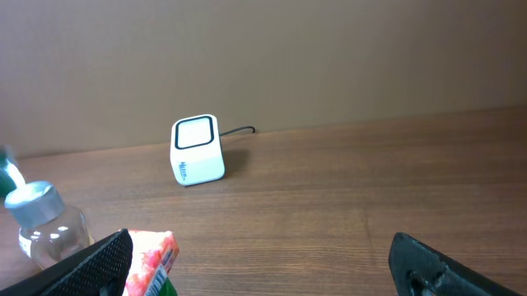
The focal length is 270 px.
<question>Express the bottle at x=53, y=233's location in a fingertip-centered frame whose axes match the camera (x right, y down, z forward). Units: cm.</question>
<answer>(-16.2, 3.3, 11.3)</answer>
<question>Tell me the x, y, z offset in cm from the gripper's fingertips to the white barcode label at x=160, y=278, along camera axes x right, y down, z forward.</question>
<answer>(-7.3, 6.0, 9.8)</answer>
